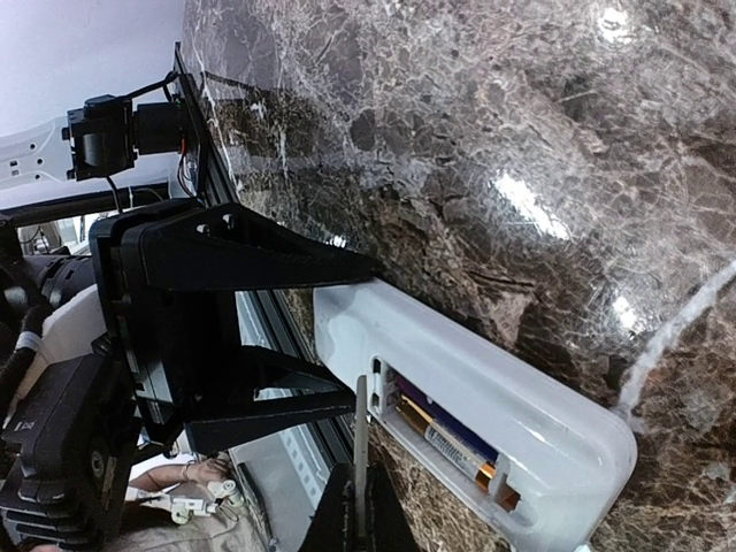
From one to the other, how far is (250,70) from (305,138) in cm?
10.0

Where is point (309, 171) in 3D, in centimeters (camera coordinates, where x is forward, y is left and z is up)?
(18.3, 2.3, 5.0)

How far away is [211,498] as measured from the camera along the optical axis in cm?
77.8

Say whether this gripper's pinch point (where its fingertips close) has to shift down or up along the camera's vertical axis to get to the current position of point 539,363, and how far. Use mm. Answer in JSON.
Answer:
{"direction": "up", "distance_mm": 29}

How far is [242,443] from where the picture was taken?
147 millimetres

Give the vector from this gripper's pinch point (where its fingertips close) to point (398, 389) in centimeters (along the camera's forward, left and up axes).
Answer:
(2.8, -1.3, 1.6)

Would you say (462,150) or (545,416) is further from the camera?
(462,150)

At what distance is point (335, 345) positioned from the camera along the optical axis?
0.474ft

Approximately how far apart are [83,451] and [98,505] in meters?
0.01

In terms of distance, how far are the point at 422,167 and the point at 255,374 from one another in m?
0.11

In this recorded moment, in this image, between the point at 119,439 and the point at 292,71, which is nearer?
the point at 119,439

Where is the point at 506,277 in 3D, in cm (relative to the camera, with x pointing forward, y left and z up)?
(9.8, -3.9, 0.0)

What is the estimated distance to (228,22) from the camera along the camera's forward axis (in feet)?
0.86

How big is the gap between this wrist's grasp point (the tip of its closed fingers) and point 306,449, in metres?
0.17

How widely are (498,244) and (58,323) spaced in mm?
138

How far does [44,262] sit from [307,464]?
0.21 metres

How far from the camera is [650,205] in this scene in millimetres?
62

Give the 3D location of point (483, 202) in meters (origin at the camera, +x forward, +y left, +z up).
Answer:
(0.101, -0.034, 0.020)

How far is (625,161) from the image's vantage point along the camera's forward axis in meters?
0.07

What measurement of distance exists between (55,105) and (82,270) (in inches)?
21.50

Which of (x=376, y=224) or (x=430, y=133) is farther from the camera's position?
(x=376, y=224)

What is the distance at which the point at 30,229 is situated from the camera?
0.66m

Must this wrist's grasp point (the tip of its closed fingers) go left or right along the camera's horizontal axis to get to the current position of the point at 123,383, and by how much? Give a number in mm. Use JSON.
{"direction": "left", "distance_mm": 74}

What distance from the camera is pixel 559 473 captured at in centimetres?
7.2

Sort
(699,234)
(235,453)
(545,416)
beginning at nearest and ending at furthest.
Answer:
(699,234) < (545,416) < (235,453)

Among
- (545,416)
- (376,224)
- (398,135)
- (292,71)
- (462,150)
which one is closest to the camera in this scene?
(545,416)

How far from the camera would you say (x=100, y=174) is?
13.87 inches
